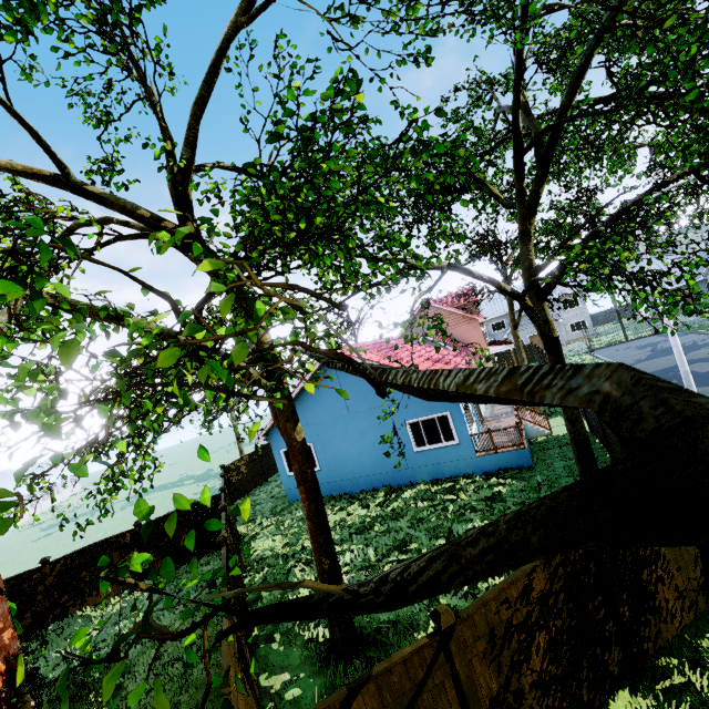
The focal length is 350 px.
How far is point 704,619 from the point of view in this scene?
6215mm

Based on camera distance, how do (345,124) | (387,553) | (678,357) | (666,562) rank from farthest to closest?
(678,357) > (387,553) > (666,562) > (345,124)

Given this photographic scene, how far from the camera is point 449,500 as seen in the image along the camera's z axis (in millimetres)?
13734

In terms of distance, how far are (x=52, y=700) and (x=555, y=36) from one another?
2105 cm

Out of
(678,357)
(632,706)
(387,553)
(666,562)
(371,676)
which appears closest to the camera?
(371,676)

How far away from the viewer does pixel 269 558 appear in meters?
12.8

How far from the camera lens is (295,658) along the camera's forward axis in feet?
27.0

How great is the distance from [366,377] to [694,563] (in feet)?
27.9

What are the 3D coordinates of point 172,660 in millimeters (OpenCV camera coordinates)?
(-4779, 8033, 9297)

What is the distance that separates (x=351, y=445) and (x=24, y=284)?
15974 millimetres

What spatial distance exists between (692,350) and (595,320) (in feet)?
115

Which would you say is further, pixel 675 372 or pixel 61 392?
pixel 675 372

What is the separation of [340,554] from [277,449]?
7513 mm

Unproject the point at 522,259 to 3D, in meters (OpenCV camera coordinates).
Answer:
(4.95, -2.79, 10.45)

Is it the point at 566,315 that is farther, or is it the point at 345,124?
the point at 566,315

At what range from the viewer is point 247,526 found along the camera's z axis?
16859 millimetres

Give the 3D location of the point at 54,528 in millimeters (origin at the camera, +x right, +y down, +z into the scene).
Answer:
(-26878, 15650, 31797)

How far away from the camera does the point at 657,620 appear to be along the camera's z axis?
5898 mm

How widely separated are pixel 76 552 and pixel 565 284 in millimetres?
18678

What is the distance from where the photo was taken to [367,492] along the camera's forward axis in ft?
55.2

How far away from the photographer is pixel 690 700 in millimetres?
5133

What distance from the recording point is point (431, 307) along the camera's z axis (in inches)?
1280

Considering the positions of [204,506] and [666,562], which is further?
[204,506]
